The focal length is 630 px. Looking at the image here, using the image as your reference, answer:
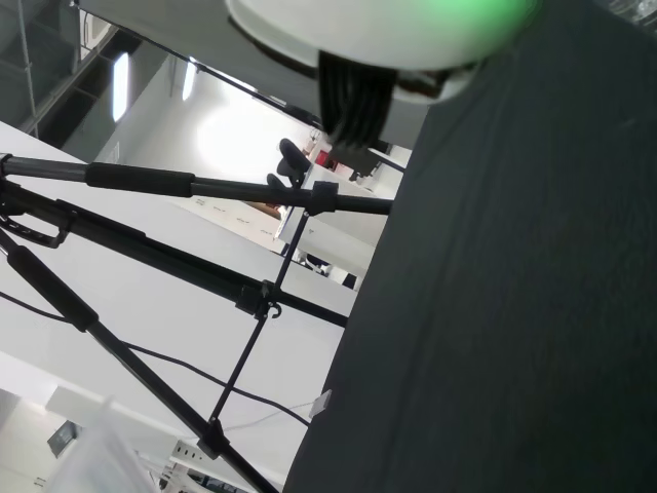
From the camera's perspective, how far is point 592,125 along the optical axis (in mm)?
295

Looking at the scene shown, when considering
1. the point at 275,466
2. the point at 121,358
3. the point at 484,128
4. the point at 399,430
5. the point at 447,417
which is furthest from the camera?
the point at 275,466

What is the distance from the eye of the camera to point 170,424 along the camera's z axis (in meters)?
2.007

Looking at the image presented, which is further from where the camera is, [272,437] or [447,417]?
[272,437]

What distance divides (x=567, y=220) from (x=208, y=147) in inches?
240.63

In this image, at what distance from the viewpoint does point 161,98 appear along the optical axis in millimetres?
6268

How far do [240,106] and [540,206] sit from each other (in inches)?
249.36

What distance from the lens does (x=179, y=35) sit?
164.5 centimetres

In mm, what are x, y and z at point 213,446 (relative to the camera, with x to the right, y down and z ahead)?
(-138, 233, 740)

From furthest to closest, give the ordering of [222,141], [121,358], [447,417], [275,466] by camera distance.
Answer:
[222,141], [275,466], [121,358], [447,417]

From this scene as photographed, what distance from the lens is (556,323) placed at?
24.2 centimetres

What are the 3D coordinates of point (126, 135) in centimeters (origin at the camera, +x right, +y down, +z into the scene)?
(-195.4, -108.1, 603.7)

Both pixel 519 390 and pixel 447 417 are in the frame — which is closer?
pixel 519 390

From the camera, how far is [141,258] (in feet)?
2.716

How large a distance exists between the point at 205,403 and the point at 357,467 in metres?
1.563

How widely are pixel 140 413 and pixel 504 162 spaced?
181.8 cm

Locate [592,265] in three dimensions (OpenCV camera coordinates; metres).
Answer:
(0.098, 0.007, 0.237)

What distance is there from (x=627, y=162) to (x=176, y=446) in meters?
2.136

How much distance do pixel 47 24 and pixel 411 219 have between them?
577.9 cm

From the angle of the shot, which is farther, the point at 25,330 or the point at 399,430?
the point at 25,330

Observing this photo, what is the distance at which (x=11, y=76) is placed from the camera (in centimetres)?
515.8

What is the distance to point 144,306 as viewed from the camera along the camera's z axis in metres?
1.979

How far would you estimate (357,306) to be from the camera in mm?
613
